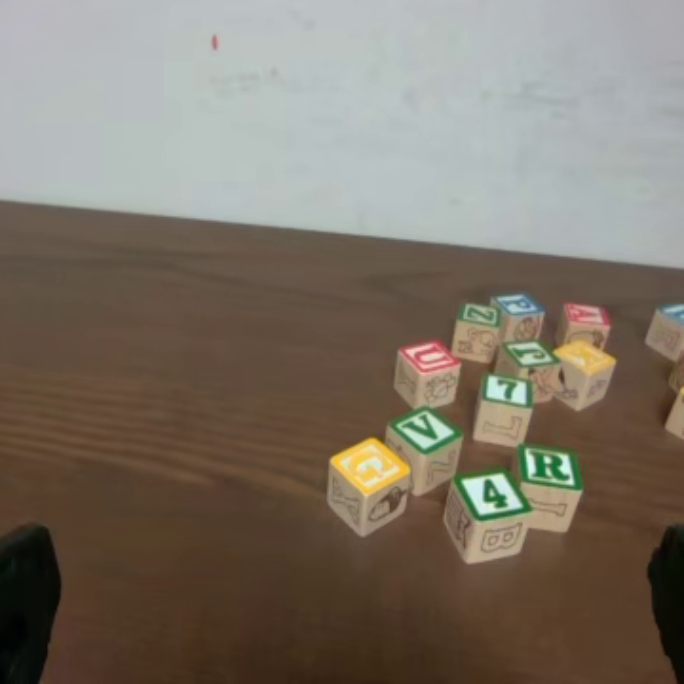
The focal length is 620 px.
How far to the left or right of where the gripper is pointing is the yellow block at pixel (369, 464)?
right: 10 millimetres
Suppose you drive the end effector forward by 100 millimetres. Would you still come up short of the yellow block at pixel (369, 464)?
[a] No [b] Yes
b
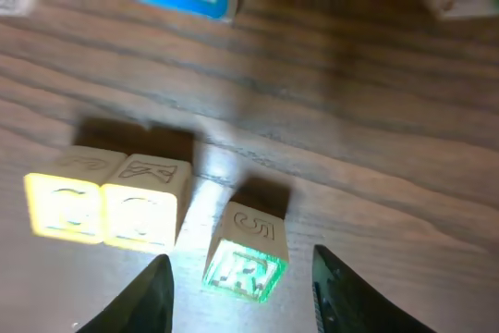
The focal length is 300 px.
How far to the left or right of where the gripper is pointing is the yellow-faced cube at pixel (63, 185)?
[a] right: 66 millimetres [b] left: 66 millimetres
b
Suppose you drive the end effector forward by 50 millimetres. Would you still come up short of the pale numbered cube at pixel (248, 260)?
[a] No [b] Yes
a
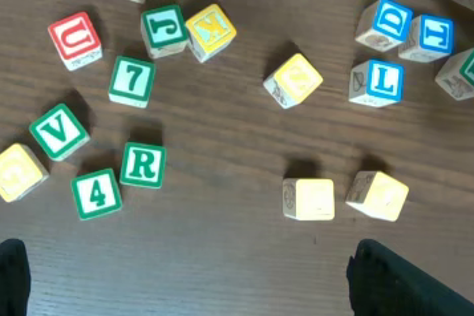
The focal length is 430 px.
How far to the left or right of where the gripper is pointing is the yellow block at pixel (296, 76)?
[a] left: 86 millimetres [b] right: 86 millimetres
b
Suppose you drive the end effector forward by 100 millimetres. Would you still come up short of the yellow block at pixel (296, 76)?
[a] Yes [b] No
a
